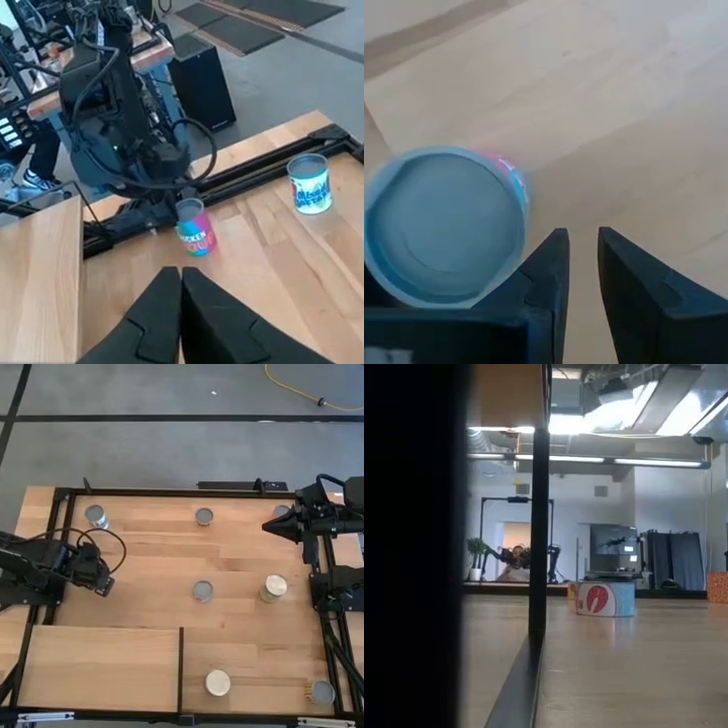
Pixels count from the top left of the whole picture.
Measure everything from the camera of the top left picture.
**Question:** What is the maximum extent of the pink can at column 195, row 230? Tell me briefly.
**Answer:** 11 centimetres, roughly.

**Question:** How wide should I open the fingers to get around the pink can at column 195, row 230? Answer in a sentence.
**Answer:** It measures about 6 centimetres.

